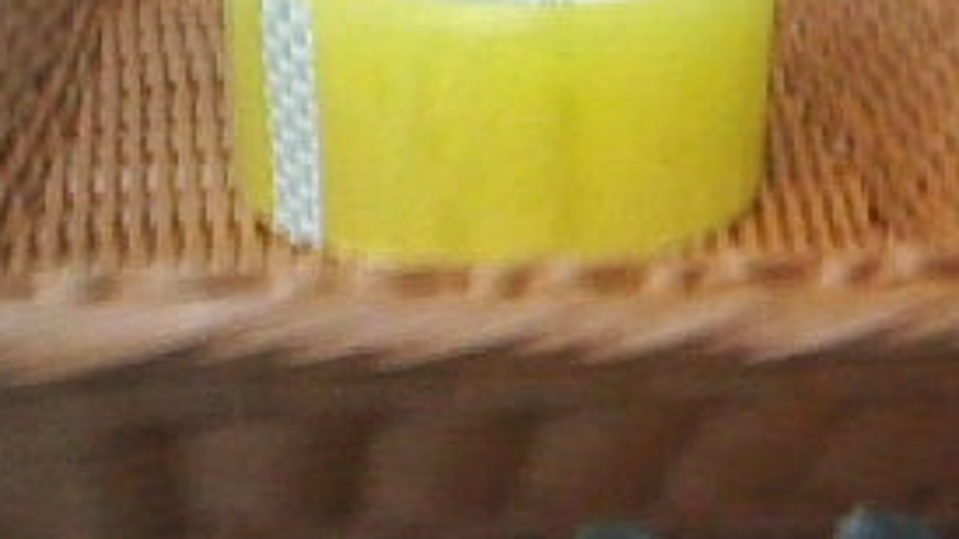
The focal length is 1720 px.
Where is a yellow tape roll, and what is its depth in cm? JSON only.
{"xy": [484, 68], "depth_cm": 30.1}
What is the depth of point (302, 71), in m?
0.307
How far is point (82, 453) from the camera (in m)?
0.203
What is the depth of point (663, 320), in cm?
20.0
